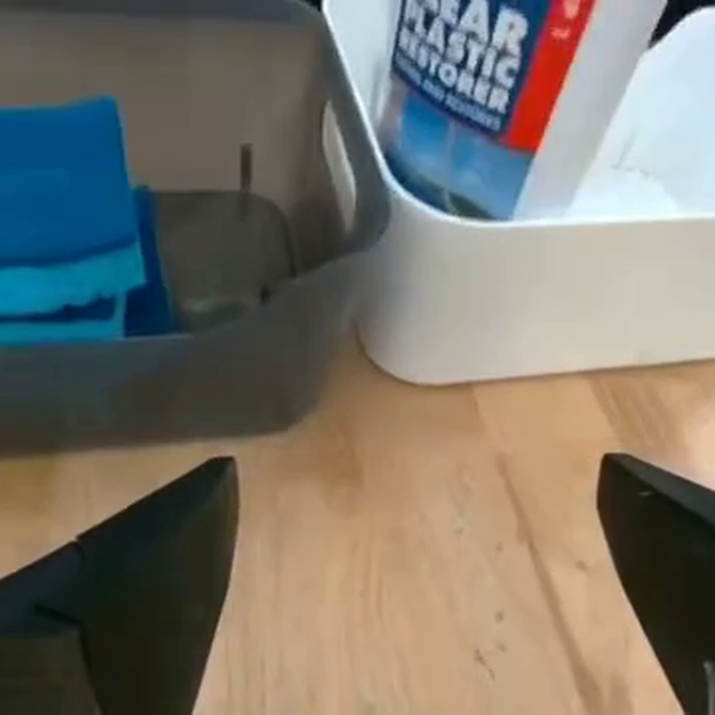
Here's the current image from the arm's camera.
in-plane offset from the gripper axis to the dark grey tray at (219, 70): 6.1 centimetres left, 7.7 centimetres up.
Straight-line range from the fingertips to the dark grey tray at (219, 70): 19.3 centimetres.
